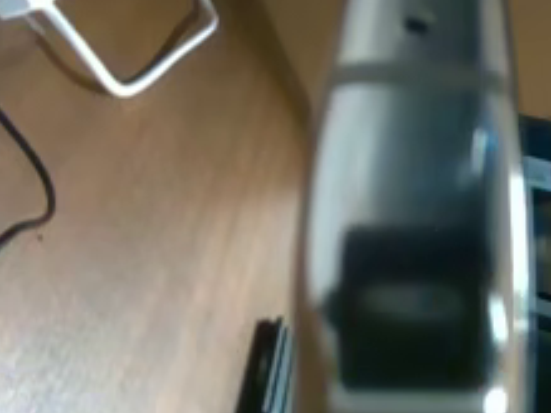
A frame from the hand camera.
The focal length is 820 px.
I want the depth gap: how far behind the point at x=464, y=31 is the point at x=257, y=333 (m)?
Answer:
by 0.662 m
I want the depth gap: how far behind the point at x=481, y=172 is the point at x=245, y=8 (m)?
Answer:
by 0.820 m
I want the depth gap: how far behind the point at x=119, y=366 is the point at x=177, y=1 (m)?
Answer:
by 0.182 m
